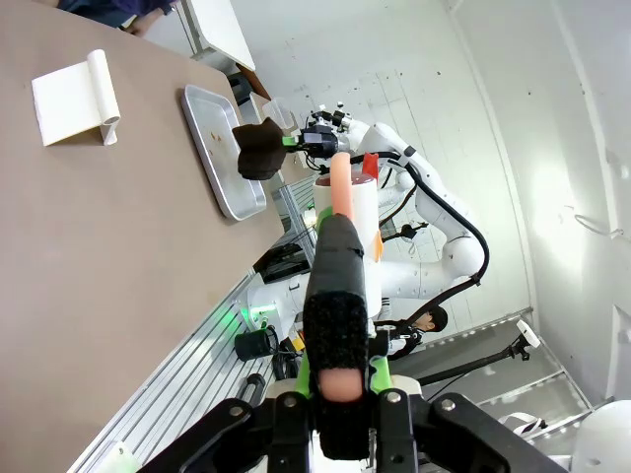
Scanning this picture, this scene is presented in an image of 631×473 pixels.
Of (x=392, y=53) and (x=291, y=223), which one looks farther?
(x=392, y=53)

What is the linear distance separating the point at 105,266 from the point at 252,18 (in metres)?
3.780

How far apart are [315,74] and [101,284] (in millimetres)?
3659

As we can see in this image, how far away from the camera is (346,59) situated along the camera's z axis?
344.6 centimetres

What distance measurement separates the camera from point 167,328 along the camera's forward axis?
1.659ft

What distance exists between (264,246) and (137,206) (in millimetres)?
512

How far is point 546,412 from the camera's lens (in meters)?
2.456

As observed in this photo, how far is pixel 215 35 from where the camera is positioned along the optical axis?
3.796 feet

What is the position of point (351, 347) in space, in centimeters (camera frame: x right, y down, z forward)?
(1.0, 3.0, 9.7)

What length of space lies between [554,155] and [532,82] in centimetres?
60.5

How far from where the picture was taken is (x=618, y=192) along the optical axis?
1639mm

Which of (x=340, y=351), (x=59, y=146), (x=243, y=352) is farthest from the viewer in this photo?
(x=243, y=352)

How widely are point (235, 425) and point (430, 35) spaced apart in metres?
4.061

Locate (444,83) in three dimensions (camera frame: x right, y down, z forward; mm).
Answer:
(1368, -1687, 3390)

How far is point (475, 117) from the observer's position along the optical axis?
3436mm

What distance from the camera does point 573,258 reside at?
99.54 inches

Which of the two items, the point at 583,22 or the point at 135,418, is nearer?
the point at 135,418

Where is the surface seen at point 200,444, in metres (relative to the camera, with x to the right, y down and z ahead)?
(-0.030, 0.052, 0.079)

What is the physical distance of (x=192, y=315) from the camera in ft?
1.904

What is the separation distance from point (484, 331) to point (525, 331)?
3.958 m

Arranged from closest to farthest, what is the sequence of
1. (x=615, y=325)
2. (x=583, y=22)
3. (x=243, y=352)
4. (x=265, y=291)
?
(x=243, y=352) → (x=265, y=291) → (x=583, y=22) → (x=615, y=325)

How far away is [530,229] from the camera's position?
133.36 inches

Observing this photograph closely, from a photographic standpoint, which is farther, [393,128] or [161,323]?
[393,128]
